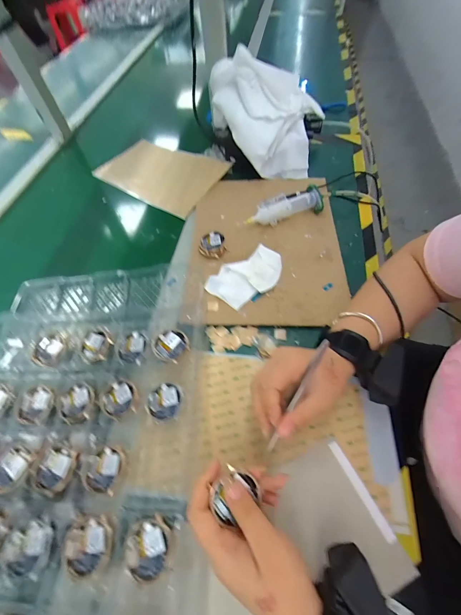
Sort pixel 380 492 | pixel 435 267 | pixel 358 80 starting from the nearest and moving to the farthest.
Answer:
pixel 380 492, pixel 435 267, pixel 358 80

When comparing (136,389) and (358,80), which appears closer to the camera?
(136,389)

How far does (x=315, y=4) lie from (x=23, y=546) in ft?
5.785

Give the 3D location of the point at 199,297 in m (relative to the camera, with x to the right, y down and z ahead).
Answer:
(-0.047, -0.015, 0.399)

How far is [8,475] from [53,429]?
0.183 ft

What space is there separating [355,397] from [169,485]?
0.790 ft

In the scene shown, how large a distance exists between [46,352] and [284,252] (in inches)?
15.08

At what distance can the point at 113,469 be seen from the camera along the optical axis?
11.19 inches

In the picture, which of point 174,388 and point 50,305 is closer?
point 174,388

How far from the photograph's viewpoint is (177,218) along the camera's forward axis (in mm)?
522

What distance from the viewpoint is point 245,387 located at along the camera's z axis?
34.3cm

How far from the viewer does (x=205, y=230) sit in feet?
1.613

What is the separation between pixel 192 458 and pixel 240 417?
2.80 inches

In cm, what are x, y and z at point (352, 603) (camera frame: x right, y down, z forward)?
(9.1, 22.1, 19.8)

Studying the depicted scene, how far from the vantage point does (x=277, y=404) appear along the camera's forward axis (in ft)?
0.828

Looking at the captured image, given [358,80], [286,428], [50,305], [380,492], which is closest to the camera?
[286,428]

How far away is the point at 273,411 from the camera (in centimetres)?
25.4

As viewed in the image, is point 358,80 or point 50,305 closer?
point 50,305

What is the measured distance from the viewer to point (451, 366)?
0.813 ft

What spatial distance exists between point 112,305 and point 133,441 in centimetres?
20.3

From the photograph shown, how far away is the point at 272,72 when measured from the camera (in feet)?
1.751

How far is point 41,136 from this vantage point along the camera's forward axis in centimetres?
71.1

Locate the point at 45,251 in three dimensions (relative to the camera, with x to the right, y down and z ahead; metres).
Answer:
(-0.530, -0.161, 0.760)
